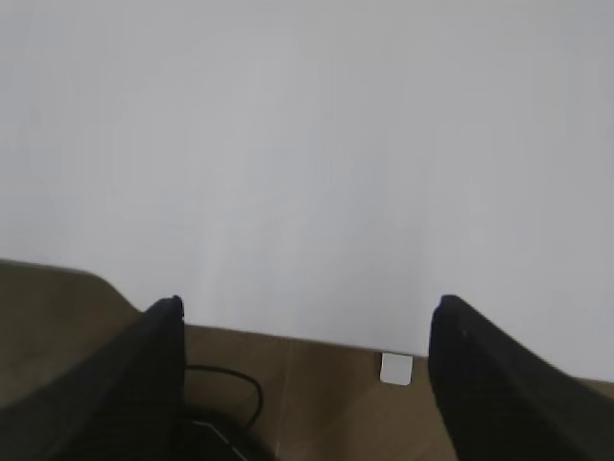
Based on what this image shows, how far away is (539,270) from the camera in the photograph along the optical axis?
313mm

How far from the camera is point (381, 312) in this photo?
30.2cm

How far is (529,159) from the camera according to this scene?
33.8cm

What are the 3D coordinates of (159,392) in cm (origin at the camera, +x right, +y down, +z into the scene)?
(-3.2, 3.8, 10.0)

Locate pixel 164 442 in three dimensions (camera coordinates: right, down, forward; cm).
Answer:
(-3.2, 5.0, 10.4)

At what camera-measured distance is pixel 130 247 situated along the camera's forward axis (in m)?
0.311

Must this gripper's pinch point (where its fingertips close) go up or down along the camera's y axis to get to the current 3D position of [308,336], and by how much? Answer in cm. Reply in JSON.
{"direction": "down", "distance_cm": 5.2}

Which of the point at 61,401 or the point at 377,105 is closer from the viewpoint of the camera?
the point at 61,401

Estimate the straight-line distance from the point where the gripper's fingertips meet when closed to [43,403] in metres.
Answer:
0.062

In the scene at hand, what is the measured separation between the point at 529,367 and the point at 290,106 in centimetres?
28.9

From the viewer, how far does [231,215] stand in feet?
1.049

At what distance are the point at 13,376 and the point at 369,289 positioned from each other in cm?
96.6

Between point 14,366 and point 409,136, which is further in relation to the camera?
point 14,366

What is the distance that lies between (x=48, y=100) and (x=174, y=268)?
158 millimetres

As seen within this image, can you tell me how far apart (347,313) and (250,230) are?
0.085m

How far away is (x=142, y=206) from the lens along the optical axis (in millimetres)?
320

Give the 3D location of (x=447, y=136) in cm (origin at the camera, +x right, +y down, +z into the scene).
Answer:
(10.0, -5.5, 34.2)

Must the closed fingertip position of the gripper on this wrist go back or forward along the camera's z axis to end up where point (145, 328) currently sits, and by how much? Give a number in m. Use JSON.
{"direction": "back", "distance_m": 0.023}

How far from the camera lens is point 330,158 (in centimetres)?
33.5

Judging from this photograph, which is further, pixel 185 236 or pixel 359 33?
pixel 359 33

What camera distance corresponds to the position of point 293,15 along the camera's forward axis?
0.372 meters

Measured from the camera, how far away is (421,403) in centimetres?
107.2

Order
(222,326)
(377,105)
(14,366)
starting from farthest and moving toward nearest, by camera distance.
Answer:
(14,366)
(377,105)
(222,326)

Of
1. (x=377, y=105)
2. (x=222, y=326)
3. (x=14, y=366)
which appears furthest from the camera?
(x=14, y=366)

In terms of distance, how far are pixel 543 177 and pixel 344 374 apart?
84.1cm

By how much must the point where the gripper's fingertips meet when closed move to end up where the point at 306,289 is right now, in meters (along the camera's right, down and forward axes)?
(-0.001, 0.024, 0.185)

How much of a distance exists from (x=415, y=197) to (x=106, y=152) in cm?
21.8
